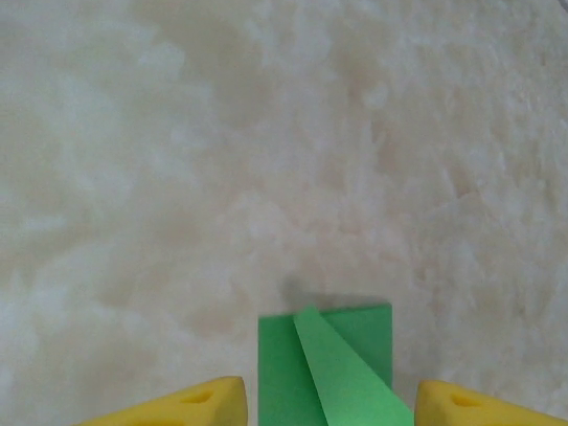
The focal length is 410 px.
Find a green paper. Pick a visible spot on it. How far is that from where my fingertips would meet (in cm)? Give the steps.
Where the fingertips would meet: pixel (331, 399), depth ~ 9.4 cm
Green paper: pixel (370, 423), depth ~ 22.8 cm
Ahead = object depth - fingertip depth = 22.8 - 9.4 = 13.4 cm
Right of the fingertips ~ 2.3 cm
Down from the fingertips ~ 6.2 cm
Total distance = sqrt(ahead**2 + right**2 + down**2) = sqrt(13.4**2 + 2.3**2 + 6.2**2) = 14.9 cm
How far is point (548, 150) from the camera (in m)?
0.424
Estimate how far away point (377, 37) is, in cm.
26.5
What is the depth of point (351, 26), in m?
0.251
